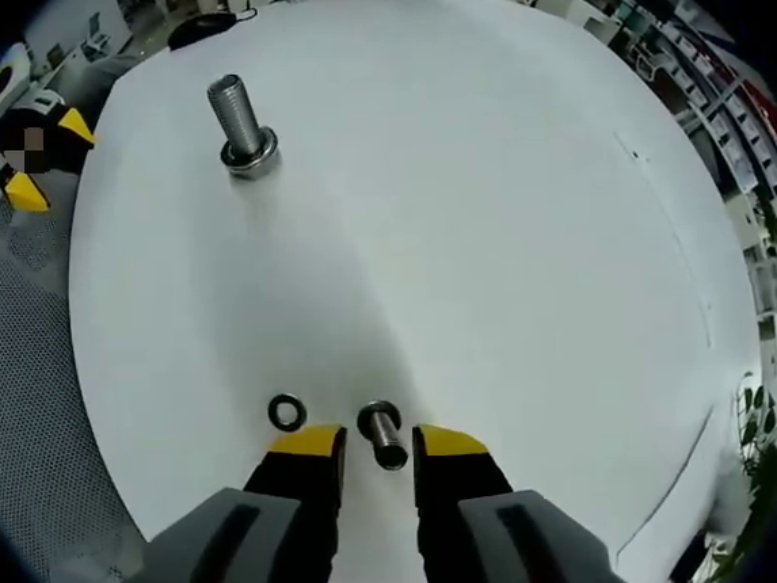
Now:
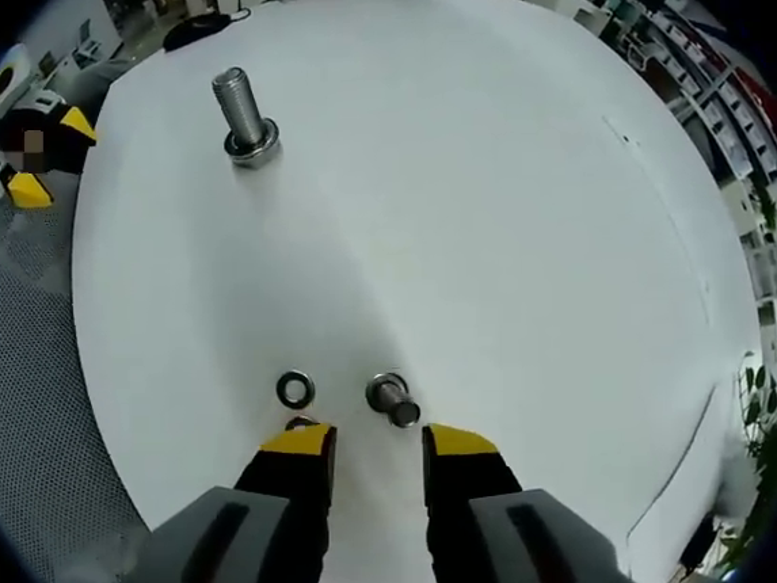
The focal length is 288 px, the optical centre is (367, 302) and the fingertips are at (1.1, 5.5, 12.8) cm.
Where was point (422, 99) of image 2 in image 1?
[430, 107]
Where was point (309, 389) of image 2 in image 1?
[301, 412]
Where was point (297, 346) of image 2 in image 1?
[293, 357]
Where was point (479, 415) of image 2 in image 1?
[475, 417]
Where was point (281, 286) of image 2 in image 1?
[277, 302]
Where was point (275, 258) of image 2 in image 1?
[272, 273]
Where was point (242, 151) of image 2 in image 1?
[239, 161]
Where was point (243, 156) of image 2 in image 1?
[240, 167]
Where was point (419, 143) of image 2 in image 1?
[425, 154]
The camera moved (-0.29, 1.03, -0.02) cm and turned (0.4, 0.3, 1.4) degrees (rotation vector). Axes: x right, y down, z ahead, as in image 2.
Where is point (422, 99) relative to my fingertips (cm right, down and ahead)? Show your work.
Match in image 1: (430, 107)
Lens distortion: too large to triangulate
Estimated depth ~ 18.3 cm
Right of the camera ~ 4.3 cm
Down from the camera ~ -16.1 cm
From the fingertips = (right, down, depth) - fingertips = (4.3, -16.1, 18.3) - (1.1, 5.5, 12.8) = (3.2, -21.6, 5.5) cm
Between the fingers? no
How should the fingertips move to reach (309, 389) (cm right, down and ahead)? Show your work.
Match in image 1: (301, 412)
Lens distortion: too large to triangulate
Estimated depth ~ 13.6 cm
Right of the camera ~ -2.9 cm
Down from the camera ~ 4.3 cm
From the fingertips = (right, down, depth) - fingertips = (-2.9, 4.3, 13.6) - (1.1, 5.5, 12.8) = (-4.0, -1.2, 0.8) cm
Between the fingers? maybe
